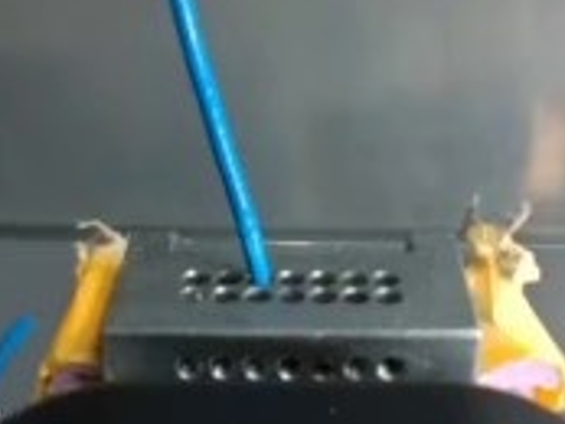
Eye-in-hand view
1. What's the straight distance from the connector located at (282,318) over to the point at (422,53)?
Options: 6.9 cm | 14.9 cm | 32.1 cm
14.9 cm
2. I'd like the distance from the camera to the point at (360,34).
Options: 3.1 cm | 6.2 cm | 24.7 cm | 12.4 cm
24.7 cm
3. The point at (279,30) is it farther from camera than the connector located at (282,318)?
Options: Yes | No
Yes
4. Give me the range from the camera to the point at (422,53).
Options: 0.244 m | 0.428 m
0.244 m
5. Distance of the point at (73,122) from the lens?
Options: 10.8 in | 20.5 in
10.8 in
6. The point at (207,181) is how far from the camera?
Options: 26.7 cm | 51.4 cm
26.7 cm
